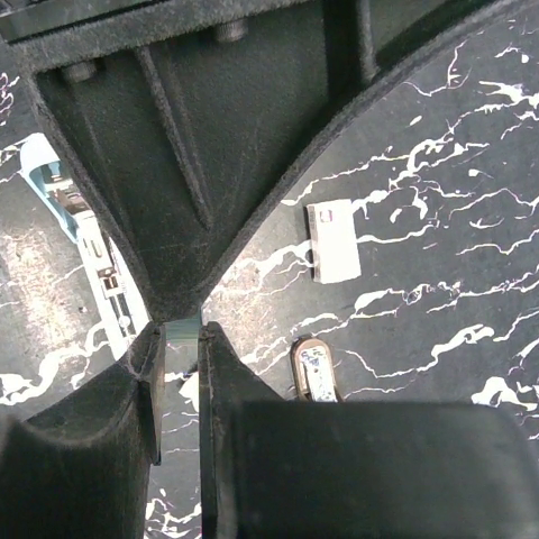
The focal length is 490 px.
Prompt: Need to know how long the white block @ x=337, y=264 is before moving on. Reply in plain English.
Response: It's 5.5 cm long.

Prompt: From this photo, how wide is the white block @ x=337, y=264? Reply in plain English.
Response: It measures about 3.1 cm.

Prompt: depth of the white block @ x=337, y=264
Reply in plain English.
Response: About 33.4 cm.

